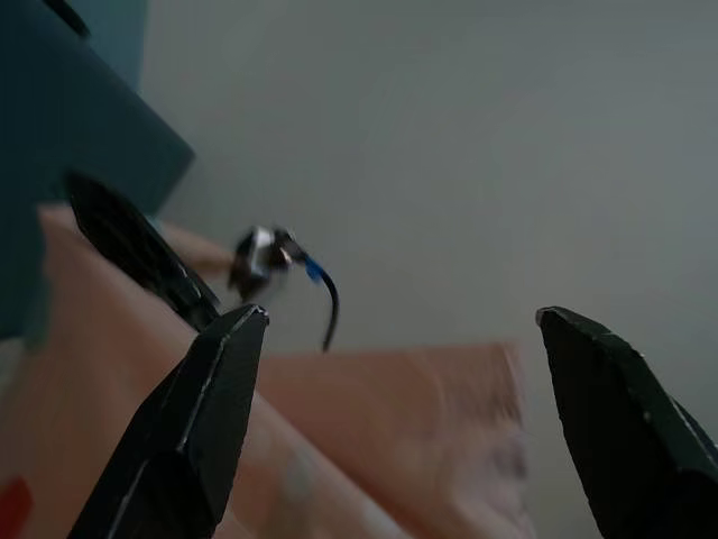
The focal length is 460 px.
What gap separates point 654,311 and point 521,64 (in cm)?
50.2

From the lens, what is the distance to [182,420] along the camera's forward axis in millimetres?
70

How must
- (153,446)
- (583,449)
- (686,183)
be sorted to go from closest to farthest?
(153,446) → (583,449) → (686,183)

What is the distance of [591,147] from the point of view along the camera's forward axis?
32.01 inches

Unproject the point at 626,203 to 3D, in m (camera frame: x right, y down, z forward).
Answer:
(0.471, -0.116, 0.809)

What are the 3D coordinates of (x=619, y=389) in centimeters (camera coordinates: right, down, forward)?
(4.3, 2.0, 7.7)

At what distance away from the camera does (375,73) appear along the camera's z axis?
0.869 m

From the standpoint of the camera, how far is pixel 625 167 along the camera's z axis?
808mm

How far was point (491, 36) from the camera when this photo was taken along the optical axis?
824 millimetres

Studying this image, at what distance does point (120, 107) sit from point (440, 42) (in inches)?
22.71

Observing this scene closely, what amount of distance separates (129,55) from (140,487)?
940 millimetres

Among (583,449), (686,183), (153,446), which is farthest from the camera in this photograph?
(686,183)

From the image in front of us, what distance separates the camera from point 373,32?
845 millimetres

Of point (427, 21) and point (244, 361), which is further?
point (427, 21)

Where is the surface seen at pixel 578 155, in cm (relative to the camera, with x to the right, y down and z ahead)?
(38.8, -20.4, 81.5)

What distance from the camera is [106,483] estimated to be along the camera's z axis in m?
0.059

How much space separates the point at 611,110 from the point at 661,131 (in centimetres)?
9.3

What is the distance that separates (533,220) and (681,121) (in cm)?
30.6

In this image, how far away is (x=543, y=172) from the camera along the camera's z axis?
0.823 m

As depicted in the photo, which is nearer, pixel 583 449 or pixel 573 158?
pixel 583 449

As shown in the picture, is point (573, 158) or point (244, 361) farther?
point (573, 158)

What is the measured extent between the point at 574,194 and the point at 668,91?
241 millimetres

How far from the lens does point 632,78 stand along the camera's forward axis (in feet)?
2.644
